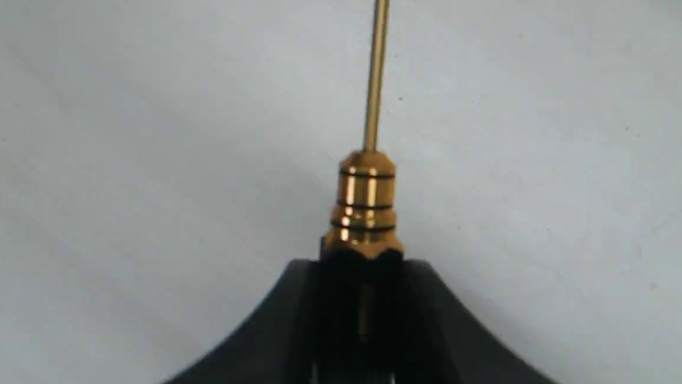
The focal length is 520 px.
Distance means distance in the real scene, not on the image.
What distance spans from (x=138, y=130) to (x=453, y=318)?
0.172m

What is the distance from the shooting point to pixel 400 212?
204 millimetres

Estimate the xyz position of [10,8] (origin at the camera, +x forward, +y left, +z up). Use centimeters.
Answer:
(22.1, 13.8, 7.7)

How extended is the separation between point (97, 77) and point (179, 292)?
0.094 meters

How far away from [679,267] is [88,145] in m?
0.235

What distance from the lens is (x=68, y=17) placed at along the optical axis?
0.713ft

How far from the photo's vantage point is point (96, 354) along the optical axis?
222 millimetres

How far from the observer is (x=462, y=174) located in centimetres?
20.1

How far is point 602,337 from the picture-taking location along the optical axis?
19.7cm

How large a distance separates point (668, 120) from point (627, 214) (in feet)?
0.122

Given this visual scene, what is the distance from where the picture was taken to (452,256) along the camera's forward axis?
0.202 m

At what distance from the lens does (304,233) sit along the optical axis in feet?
0.686

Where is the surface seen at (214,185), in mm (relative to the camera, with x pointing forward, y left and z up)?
(213, 51, 3)

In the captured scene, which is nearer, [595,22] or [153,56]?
[595,22]

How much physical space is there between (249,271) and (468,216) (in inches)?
3.52

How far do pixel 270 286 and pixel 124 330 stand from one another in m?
0.064

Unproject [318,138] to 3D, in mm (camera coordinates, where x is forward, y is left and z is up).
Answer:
(207, 9, 21)

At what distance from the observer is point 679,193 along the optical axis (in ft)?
0.627

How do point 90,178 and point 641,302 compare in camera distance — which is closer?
point 641,302

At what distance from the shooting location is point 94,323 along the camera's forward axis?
22.1cm

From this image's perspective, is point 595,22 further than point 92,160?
No
